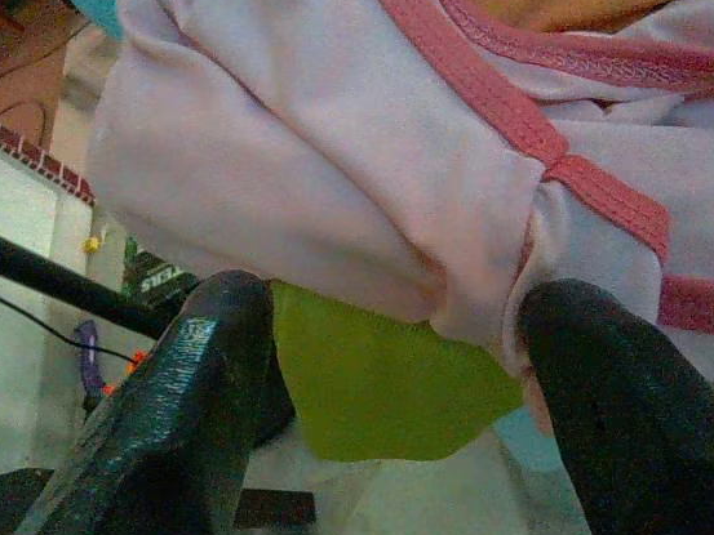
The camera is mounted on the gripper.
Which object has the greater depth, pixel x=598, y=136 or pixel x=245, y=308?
pixel x=598, y=136

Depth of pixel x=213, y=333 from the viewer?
7.3 cm

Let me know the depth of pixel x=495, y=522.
59.8 cm

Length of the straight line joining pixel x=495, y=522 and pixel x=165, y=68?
61.7 cm

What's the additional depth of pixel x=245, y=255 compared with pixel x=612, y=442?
6.7 cm

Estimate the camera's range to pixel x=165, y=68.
13.9 cm

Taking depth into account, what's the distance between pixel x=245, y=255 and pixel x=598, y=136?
8.9 cm

